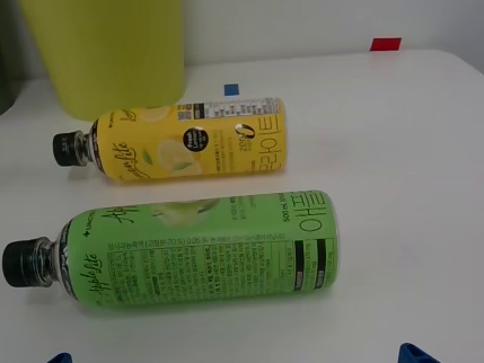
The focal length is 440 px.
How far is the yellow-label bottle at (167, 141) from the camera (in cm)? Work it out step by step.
Physical span ≈ 20.3 cm
Opposite edges: (54, 151), (286, 132)
Span in the image = √((286 − 54)² + (151 − 132)²) = 233 px
Depth = focal length × physical span ÷ span in the image = 440 × 20.3 ÷ 233 = 38.3 cm
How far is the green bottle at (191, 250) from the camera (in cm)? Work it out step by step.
Physical span ≈ 20.2 cm
Opposite edges: (2, 267), (336, 238)
Span in the image = √((336 − 2)² + (267 − 238)²) = 335 px
Depth = focal length × physical span ÷ span in the image = 440 × 20.2 ÷ 335 = 26.5 cm
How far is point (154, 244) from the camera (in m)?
0.254
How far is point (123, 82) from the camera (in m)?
0.490
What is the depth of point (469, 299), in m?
0.284
